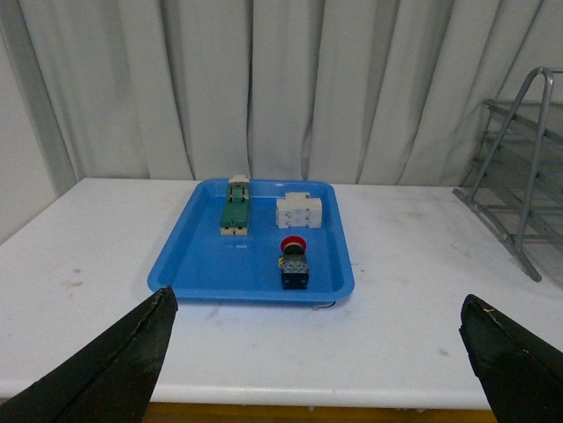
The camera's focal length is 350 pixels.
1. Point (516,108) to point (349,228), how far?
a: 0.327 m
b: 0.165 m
a: 0.327 m
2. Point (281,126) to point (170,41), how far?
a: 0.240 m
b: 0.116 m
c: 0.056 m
a: 0.240 m
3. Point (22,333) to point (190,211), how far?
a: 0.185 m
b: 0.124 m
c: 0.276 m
c: 0.276 m
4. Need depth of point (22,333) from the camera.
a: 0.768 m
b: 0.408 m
b: 0.408 m
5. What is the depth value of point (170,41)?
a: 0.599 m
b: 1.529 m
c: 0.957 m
a: 0.599 m
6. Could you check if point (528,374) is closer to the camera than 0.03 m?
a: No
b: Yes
a: No
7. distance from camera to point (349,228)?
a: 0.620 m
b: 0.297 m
a: 0.620 m
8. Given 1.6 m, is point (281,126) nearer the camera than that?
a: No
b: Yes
b: Yes
